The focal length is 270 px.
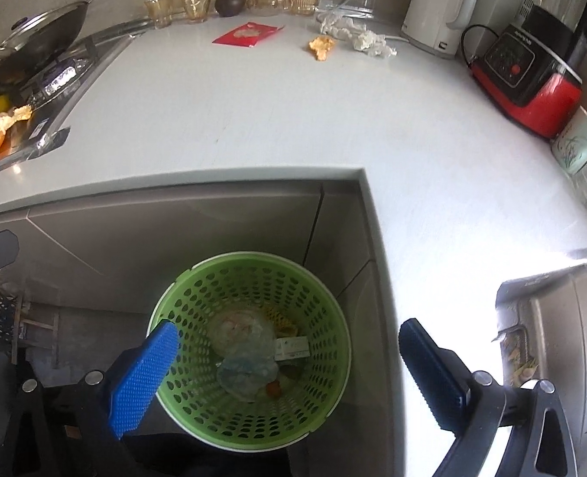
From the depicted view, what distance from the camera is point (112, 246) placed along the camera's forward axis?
37.0 cm

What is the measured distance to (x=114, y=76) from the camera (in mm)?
329

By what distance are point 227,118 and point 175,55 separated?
0.814 feet

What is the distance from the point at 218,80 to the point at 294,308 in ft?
1.274

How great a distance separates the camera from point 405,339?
98 millimetres

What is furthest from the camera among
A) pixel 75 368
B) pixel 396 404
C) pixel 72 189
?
pixel 75 368

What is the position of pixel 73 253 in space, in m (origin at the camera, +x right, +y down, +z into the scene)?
(-0.418, 0.024, 0.380)

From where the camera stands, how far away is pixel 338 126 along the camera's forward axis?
0.271 metres

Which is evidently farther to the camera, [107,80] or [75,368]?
[75,368]

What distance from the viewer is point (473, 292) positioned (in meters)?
0.194

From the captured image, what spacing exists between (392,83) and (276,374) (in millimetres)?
550

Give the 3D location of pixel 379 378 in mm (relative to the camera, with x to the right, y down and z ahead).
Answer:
(82, 130, 217)

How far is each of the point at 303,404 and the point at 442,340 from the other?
0.275 m

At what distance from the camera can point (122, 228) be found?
32.1cm

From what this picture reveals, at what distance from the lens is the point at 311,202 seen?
30.7 cm

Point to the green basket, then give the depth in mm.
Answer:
(332, 321), 345 mm

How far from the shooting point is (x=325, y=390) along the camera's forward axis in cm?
32.2

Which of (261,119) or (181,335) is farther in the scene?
(181,335)
